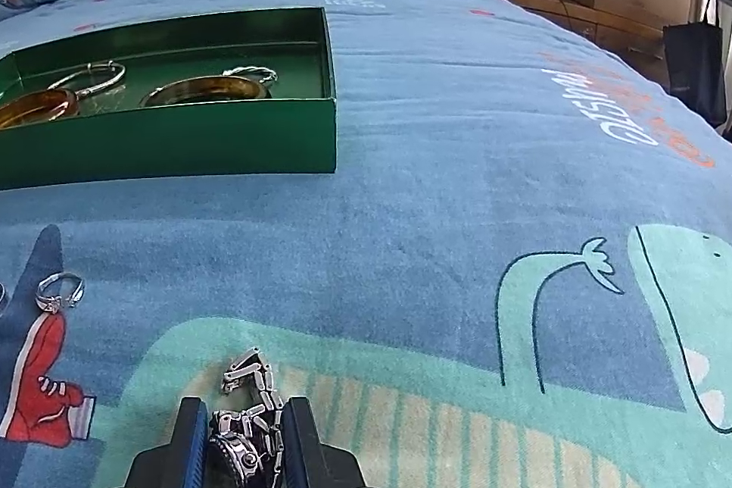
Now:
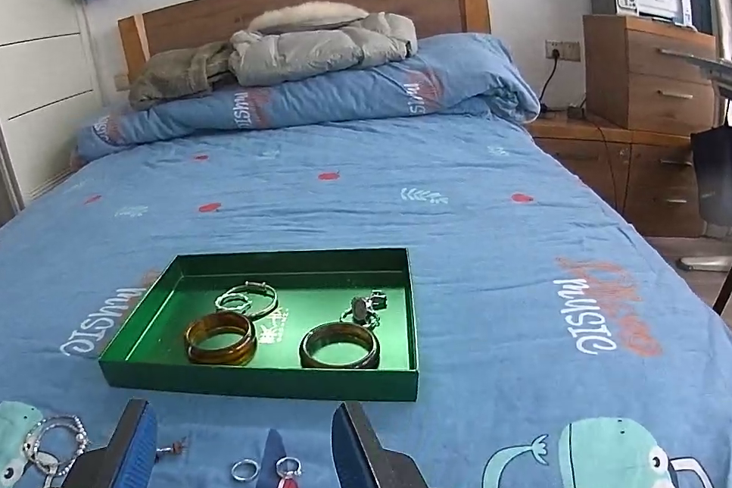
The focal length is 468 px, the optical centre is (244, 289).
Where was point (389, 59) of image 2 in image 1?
out of view
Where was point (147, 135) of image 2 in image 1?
out of view
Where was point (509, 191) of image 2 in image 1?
[465, 7]
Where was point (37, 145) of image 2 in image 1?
out of view
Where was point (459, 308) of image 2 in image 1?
[405, 74]
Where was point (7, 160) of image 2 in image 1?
out of view
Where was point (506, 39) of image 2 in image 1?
out of view
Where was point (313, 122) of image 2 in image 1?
out of view
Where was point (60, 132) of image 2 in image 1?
out of view
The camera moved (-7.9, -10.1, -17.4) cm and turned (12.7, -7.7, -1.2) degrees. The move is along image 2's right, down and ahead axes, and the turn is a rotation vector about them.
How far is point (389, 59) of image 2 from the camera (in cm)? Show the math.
Match in image 1: out of view, so can't triangulate
Estimated depth: about 130.2 cm
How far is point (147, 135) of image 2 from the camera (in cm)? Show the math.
Match in image 1: out of view, so can't triangulate
Estimated depth: about 152.5 cm
